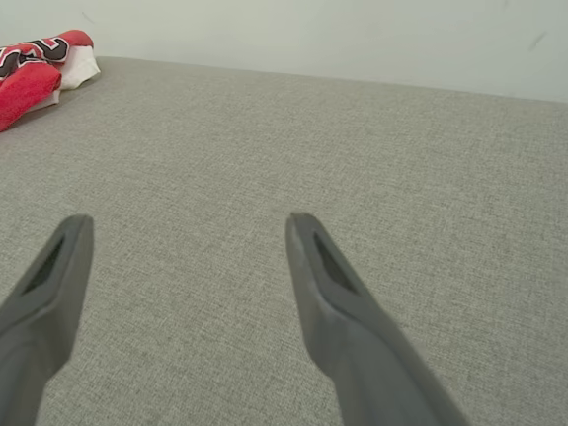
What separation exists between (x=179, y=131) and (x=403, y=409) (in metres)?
0.29

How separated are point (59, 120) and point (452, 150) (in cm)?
29.3

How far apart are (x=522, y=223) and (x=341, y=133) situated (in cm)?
12.1

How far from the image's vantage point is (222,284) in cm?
22.9

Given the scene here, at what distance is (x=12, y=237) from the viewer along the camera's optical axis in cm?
26.4

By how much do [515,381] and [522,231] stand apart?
8.1 cm

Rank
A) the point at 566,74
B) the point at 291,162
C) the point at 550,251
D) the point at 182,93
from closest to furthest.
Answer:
1. the point at 550,251
2. the point at 291,162
3. the point at 182,93
4. the point at 566,74

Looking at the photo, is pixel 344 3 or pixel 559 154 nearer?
pixel 559 154

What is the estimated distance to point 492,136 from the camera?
32.1 cm

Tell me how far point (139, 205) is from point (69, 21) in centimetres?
52.6

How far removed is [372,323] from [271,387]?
12.1 cm

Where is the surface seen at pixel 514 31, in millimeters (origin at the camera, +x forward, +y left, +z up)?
(469, -209, 167)

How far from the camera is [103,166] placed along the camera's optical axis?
12.25 inches

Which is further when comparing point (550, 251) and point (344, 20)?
point (344, 20)

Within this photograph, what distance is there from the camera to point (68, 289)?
83 mm

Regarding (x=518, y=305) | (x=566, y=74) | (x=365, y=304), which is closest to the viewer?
(x=365, y=304)

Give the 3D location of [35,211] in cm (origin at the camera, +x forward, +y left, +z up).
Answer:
(28.0, 15.1, 0.0)

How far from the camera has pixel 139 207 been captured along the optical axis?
0.27m

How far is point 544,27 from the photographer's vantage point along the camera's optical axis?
0.46 metres

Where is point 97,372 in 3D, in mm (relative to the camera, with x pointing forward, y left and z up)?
(201, 79, -68)

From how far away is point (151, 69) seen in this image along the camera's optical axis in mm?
476

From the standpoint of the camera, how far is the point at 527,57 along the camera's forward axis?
479 millimetres

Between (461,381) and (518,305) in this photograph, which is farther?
(518,305)
